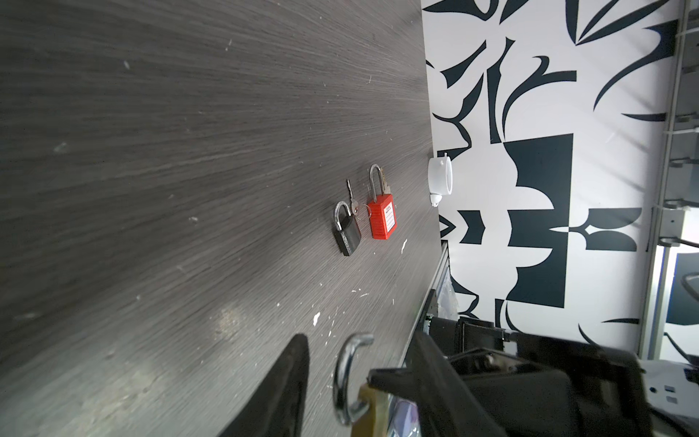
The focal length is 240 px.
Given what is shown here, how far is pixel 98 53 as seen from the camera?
10.0 cm

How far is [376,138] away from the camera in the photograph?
332mm

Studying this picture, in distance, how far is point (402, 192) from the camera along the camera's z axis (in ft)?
1.374

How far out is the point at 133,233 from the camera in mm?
109

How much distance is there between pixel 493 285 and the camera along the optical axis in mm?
720

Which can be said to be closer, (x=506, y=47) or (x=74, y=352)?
(x=74, y=352)

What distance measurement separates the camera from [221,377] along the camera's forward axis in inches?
5.62

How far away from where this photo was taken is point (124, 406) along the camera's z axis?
10.6 cm

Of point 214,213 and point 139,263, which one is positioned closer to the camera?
point 139,263

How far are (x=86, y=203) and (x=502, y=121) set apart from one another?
2.306ft

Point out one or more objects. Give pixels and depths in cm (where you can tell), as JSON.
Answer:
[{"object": "curved steel shackle", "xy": [339, 378]}, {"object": "brass padlock", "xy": [372, 410], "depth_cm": 10.6}]

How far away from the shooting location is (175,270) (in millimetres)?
123

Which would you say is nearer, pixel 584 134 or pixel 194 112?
pixel 194 112

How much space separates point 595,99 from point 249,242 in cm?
70.3

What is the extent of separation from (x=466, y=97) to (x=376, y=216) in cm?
48.2

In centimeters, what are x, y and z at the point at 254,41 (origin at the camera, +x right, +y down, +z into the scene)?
(-7.1, -10.7, 16.6)

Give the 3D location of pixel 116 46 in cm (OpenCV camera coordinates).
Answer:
(-10.5, -6.6, 10.5)
